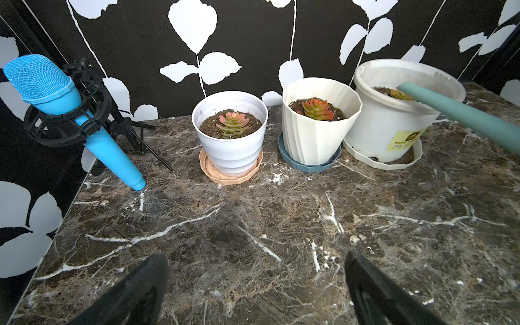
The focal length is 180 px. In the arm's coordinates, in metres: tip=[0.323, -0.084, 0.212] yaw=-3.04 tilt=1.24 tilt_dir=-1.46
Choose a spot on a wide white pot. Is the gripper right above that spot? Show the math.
Wide white pot: at (313, 138)
Going straight down, the gripper lands at: (260, 311)
Offset right in the image ≈ 0.095 m
Offset up in the image ≈ 0.208 m
Image right, in the arm's axes = (cos(yaw), sin(yaw)) = (cos(-3.04), sin(-3.04)) = (-0.995, -0.101)
Image up, in the arm's axes = (-sin(yaw), cos(yaw)) = (0.101, -0.995)
Move = offset right * image right + offset up * image up = 0.095 * (-0.995, -0.101) + 0.208 * (0.101, -0.995) = (-0.074, -0.217) m
New position = tip + move = (0.323, -0.084) + (-0.074, -0.217) = (0.249, -0.301) m
Length of the move = sqrt((-0.074)^2 + (-0.217)^2) = 0.229 m
Lined up (within 0.02 m)? 0.229 >= 0.02, so no
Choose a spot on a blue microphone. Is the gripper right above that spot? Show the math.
Blue microphone: at (46, 87)
Going straight down, the gripper lands at: (260, 311)
Offset right in the image ≈ -0.231 m
Offset up in the image ≈ 0.161 m
Image right, in the arm's axes = (cos(yaw), sin(yaw)) = (cos(-3.04), sin(-3.04)) = (-0.995, -0.101)
Image up, in the arm's axes = (-sin(yaw), cos(yaw)) = (0.101, -0.995)
Move = offset right * image right + offset up * image up = -0.231 * (-0.995, -0.101) + 0.161 * (0.101, -0.995) = (0.246, -0.137) m
New position = tip + move = (0.323, -0.084) + (0.246, -0.137) = (0.569, -0.221) m
Length of the move = sqrt(0.246^2 + (-0.137)^2) = 0.282 m
Lined up (within 0.02 m)? 0.282 >= 0.02, so no
